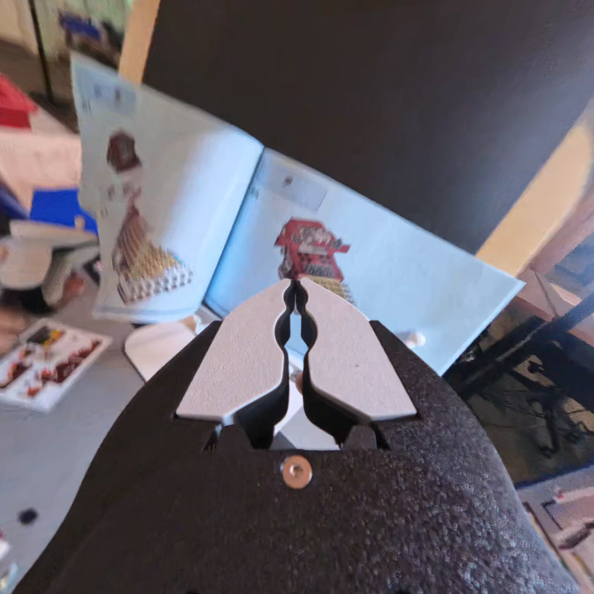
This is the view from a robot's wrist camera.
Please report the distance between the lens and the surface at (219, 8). Approx. 176 mm
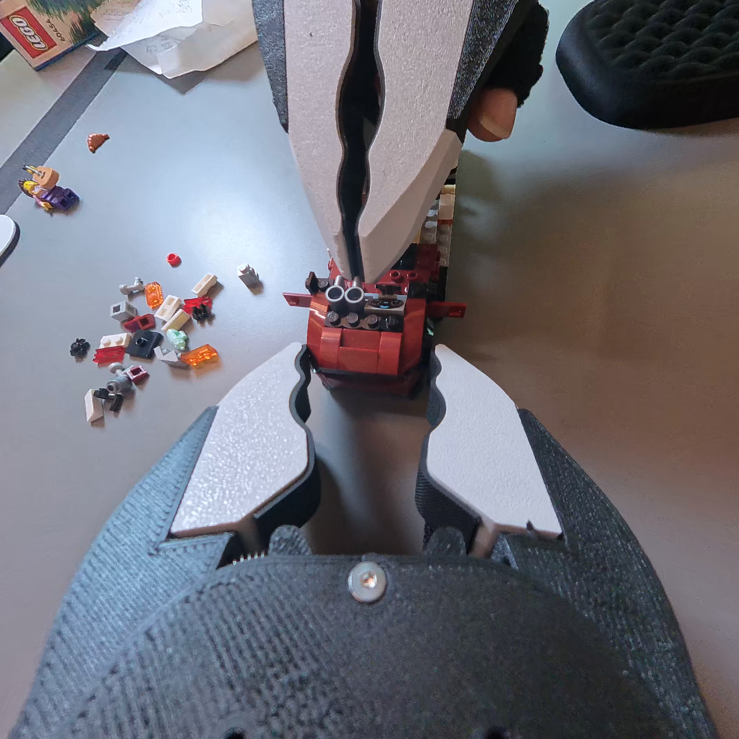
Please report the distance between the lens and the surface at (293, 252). Approx. 196 mm
